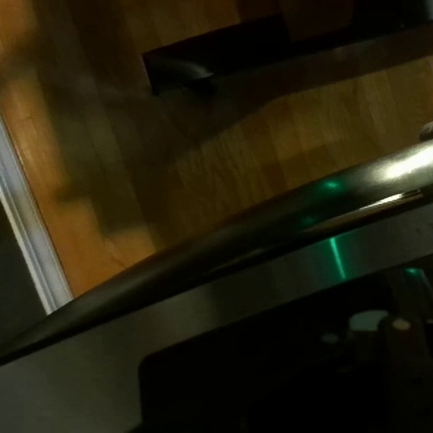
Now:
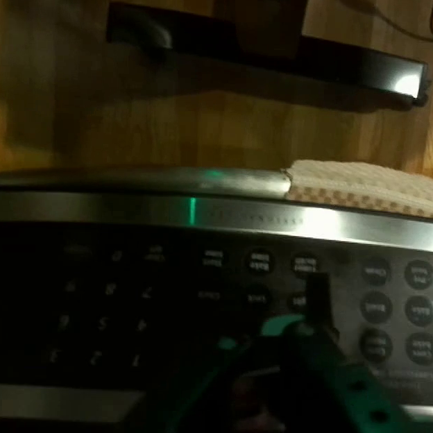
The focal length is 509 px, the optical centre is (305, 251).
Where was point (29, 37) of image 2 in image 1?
[84, 126]
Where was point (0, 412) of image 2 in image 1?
out of view
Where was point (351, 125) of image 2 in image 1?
[429, 72]
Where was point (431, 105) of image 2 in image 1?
out of view
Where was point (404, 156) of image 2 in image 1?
out of view
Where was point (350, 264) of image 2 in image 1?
out of view
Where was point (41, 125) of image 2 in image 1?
[126, 205]
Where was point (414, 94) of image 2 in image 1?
out of view
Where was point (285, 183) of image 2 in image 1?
out of view
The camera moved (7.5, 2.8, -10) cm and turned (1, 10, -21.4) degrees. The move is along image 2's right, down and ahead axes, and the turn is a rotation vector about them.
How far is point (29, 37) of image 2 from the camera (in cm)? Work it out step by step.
In image 1: (84, 126)
Lens distortion: small
With the camera's turn undone = (84, 126) rotated by (-1, -10, 21.4) degrees = (40, 30)
Shift in x = 40 − 29 = 11 px
Pixels from centre = 40 − 305 = -265 px
Depth = (focal length × move right − pixels from centre × move ahead) ÷ shift = (509 × 7.5 − (-265) × (-10)) ÷ 11 = (3817.5 − 2650) ÷ 11 = 1167.5 ÷ 11 = 106.1 cm
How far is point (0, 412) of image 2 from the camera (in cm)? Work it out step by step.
In image 1: out of view, so can't triangulate
Depth by eye ≈ 24.1 cm
